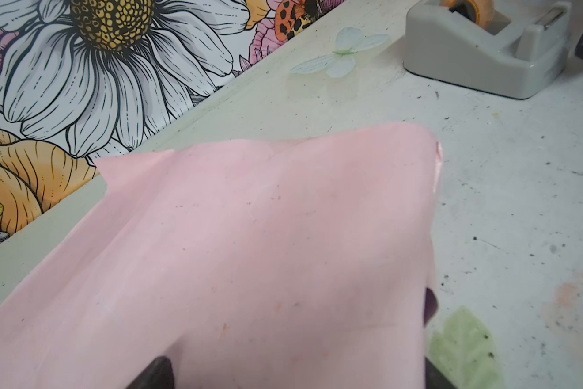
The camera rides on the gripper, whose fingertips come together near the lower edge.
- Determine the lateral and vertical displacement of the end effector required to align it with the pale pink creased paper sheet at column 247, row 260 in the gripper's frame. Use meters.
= left by 0.016; up by 0.019
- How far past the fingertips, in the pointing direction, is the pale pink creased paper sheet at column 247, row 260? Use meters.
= 0.032
